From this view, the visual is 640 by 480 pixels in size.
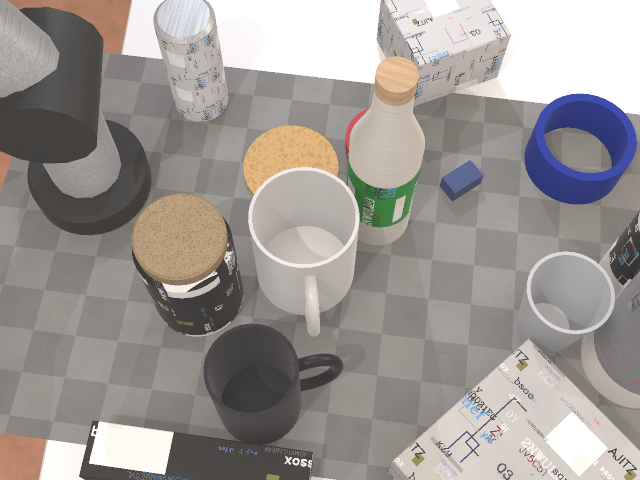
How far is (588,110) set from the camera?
2.743ft

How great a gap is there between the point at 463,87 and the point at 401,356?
0.934 feet

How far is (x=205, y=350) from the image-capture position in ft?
2.54

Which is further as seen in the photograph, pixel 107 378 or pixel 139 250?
pixel 107 378

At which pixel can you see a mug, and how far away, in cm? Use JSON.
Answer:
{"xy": [304, 234], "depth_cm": 81.6}

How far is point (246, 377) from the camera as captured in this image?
0.76 m

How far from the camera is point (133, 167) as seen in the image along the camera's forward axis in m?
0.81

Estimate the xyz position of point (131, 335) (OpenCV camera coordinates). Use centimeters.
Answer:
(-16.6, 8.4, 78.1)

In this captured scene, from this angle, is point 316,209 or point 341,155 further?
point 341,155

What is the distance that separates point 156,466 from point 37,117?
283 millimetres

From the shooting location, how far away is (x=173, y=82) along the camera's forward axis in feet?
2.67

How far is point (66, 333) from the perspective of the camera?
0.78m

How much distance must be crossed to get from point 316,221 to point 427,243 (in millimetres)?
105

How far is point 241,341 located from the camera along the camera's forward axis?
69.8 centimetres

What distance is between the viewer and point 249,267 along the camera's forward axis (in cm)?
80.7

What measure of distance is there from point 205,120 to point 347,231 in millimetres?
195

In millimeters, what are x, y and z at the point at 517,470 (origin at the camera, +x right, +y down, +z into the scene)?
(151, 176, 677)
